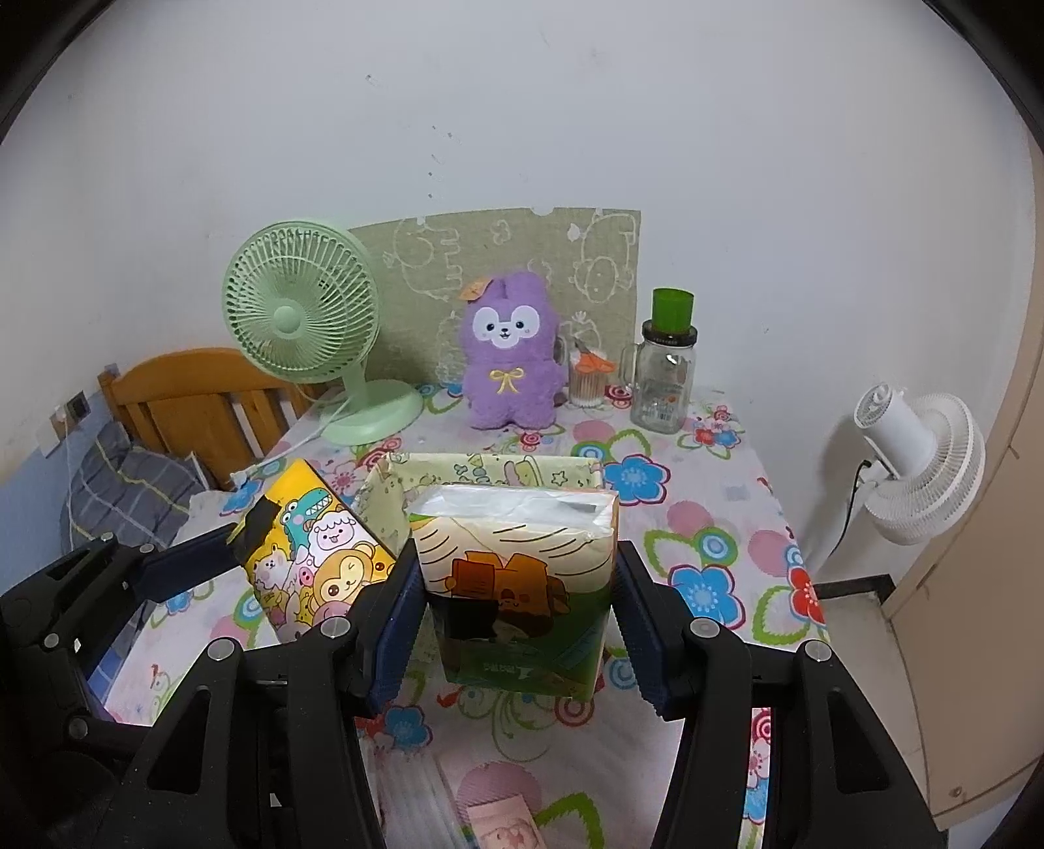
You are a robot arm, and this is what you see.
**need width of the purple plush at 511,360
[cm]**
12.3 centimeters

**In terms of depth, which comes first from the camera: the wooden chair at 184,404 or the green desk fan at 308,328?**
the green desk fan

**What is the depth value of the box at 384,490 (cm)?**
34.3 centimeters

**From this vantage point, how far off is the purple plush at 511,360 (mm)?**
513 millimeters

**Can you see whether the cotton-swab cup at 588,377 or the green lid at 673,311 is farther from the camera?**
the cotton-swab cup

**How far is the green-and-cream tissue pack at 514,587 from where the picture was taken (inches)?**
3.8 inches

